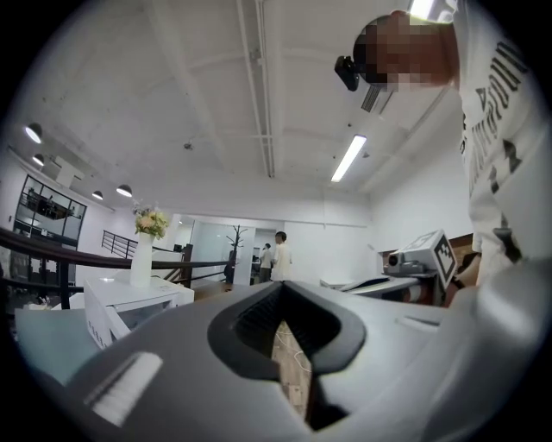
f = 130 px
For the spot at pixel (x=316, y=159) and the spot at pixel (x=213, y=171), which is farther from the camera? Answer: The spot at pixel (x=213, y=171) is the more distant one.
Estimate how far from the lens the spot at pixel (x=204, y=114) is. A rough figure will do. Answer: 1.8 m or so.
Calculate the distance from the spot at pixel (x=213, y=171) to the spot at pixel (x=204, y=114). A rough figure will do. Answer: Looks like 1.9 m.
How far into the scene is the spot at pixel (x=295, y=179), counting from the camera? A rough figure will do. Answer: Approximately 3.5 m.
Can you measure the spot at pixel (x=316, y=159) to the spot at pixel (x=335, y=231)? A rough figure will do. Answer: About 1.9 m, straight-line.
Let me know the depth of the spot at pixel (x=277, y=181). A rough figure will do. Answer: About 3.5 m from the camera.
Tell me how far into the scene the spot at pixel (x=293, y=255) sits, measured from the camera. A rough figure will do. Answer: Maybe 3.1 m.
